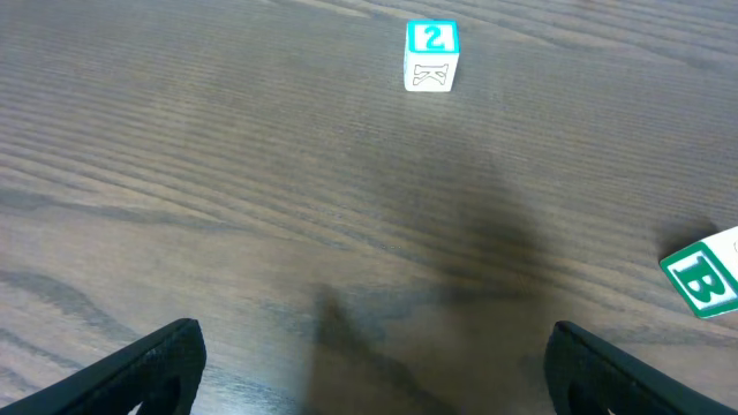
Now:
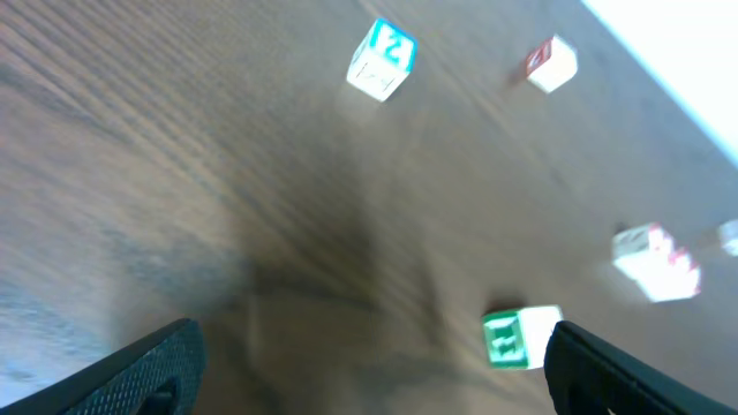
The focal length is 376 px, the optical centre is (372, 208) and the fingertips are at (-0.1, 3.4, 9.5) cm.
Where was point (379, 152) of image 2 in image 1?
[466, 139]
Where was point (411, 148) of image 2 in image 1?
[497, 119]
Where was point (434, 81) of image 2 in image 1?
[493, 42]
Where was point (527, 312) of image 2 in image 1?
[712, 240]
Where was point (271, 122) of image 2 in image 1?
[355, 161]
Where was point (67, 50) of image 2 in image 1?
[194, 181]
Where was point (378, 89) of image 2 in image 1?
[439, 82]
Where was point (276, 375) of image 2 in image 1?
[446, 388]
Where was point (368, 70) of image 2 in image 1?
[421, 70]
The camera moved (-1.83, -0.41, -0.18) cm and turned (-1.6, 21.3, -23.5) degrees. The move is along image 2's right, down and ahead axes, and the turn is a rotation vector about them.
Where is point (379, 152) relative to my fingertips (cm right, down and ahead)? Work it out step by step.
Match in image 1: (466, 139)
Lens distortion: small
Corrected for the turn = (466, 139) rotated by (1.6, -21.3, 23.5) degrees = (349, 145)
Disparity in x = 349 - 379 = -30 px
Pixels from centre = 349 - 372 = -23 px
Depth = (focal length * move right - pixels from centre * move ahead) / disparity = (376 * (-1.83) - (-23) * (-0.18)) / (-30) = (-688.08 - 4.14) / (-30) = -692.22 / (-30) = 23.1 cm
Right of the camera = (x - centre x) * depth / focal length = (379 - 372) * 23.1 / 376 = 0.4 cm
Down from the camera = (y - centre y) * depth / focal length = (152 - 208) * 23.1 / 376 = -3.4 cm
From the fingertips = (right, down, depth) - fingertips = (0.4, -3.4, 23.1) - (-0.1, 3.4, 9.5) = (0.5, -6.8, 13.6) cm
Between the fingers? no
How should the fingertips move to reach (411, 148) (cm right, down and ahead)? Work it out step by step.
Match in image 1: (497, 119)
Lens distortion: small
Corrected for the turn = (497, 119) rotated by (1.6, -21.3, 23.5) degrees = (382, 141)
Disparity in x = 382 - 411 = -29 px
Pixels from centre = 382 - 372 = 10 px
Depth = (focal length * move right - pixels from centre * move ahead) / disparity = (376 * (-1.83) - 10 * (-0.18)) / (-29) = (-688.08 - (-1.8)) / (-29) = -686.28 / (-29) = 23.7 cm
Right of the camera = (x - centre x) * depth / focal length = (411 - 372) * 23.7 / 376 = 2.5 cm
Down from the camera = (y - centre y) * depth / focal length = (148 - 208) * 23.7 / 376 = -3.8 cm
From the fingertips = (right, down, depth) - fingertips = (2.5, -3.8, 23.7) - (-0.1, 3.4, 9.5) = (2.6, -7.2, 14.2) cm
Between the fingers? no
